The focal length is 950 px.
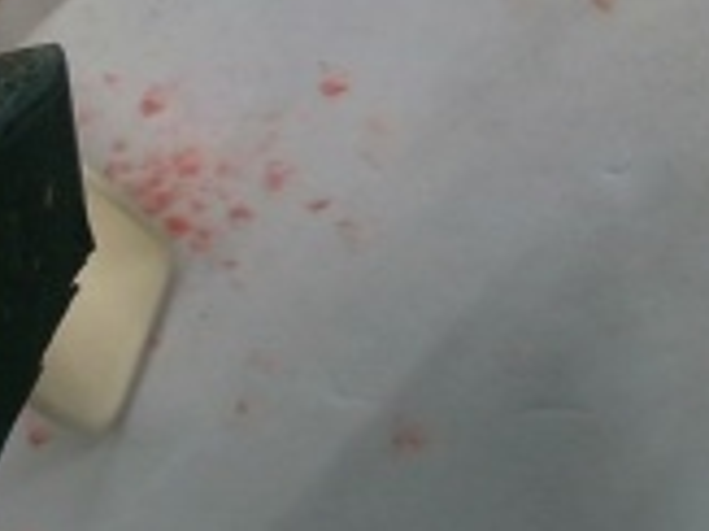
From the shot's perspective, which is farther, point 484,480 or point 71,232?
point 484,480

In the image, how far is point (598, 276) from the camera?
134 millimetres

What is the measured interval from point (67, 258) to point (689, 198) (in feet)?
0.281

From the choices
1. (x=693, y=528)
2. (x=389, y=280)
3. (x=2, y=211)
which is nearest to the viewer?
(x=2, y=211)

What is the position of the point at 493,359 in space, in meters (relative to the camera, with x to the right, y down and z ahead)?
(0.019, 0.013, 0.134)

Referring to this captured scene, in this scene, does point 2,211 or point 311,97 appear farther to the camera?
point 311,97

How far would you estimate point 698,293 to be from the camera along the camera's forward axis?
130mm

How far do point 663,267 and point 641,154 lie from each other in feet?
0.059

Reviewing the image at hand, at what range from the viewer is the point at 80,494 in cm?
14.2

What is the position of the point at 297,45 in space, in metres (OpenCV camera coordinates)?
(-0.010, -0.038, 0.160)

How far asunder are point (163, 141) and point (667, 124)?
0.082m

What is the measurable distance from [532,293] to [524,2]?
0.050 m

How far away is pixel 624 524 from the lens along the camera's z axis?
122 millimetres

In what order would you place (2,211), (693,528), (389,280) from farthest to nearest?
1. (389,280)
2. (693,528)
3. (2,211)

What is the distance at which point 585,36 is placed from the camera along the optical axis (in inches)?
5.80

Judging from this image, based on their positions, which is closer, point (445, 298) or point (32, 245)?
point (32, 245)

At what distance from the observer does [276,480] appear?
13.5 cm

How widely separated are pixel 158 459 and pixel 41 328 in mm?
50

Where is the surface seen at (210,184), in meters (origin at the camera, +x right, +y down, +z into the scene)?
(-0.023, -0.013, 0.155)

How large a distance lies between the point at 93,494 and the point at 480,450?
0.056 meters

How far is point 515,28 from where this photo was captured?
15.1cm

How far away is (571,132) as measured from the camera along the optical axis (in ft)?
0.467

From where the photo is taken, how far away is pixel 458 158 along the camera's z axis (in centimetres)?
14.5
